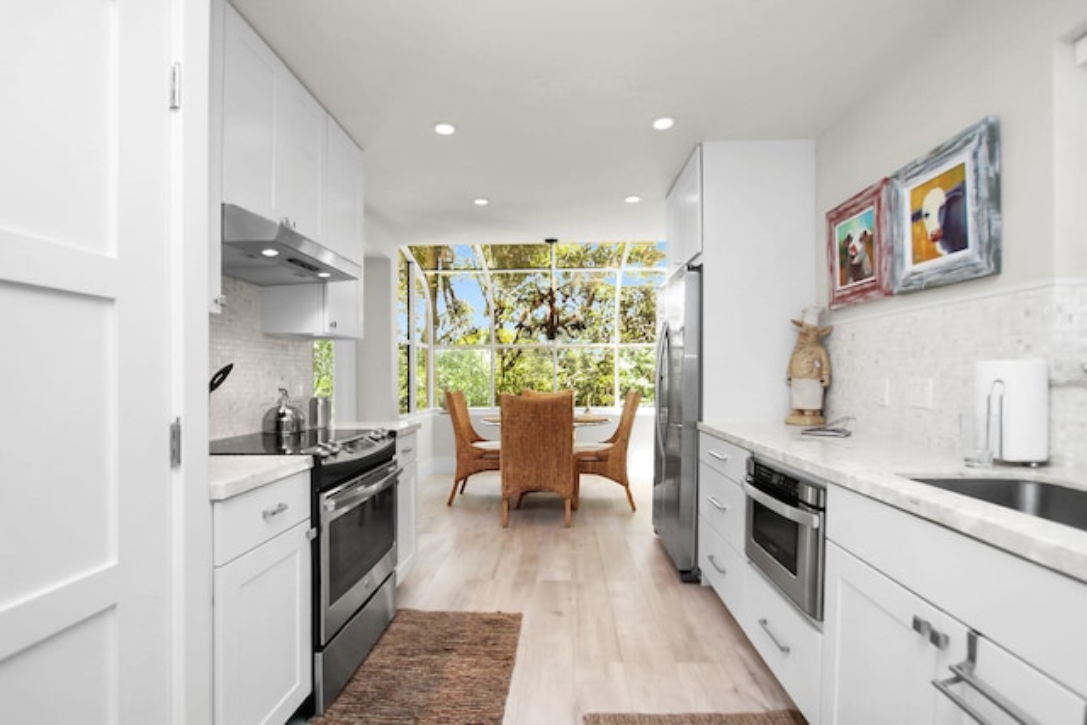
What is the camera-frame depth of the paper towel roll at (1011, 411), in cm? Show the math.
Edges: (1011, 359), (1011, 464)
Real span across the view ≈ 29.3 cm
Span in the image = 464 − 359 = 105 px
Focal length ≈ 520 px
Distance = focal length × real span / span in the image = 520 × 29.3 / 105 = 145.1 cm
